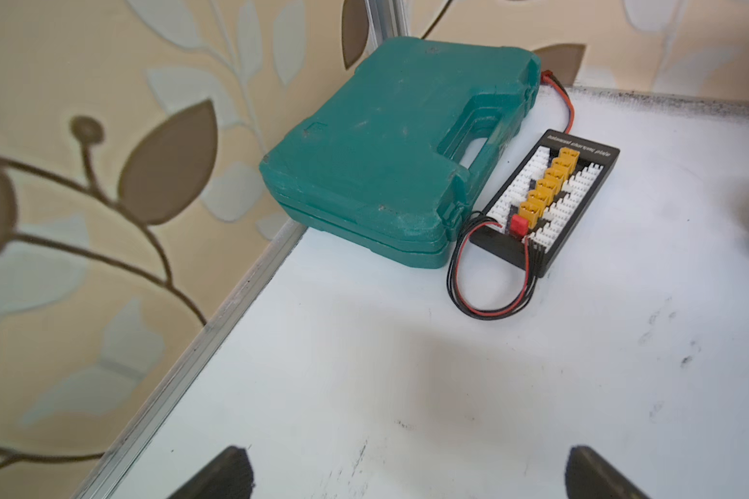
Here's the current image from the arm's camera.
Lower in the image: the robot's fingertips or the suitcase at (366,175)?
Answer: the robot's fingertips
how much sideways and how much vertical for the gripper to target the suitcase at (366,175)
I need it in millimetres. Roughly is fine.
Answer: left by 33, then up by 40
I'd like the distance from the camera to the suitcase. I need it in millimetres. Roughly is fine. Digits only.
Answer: 260
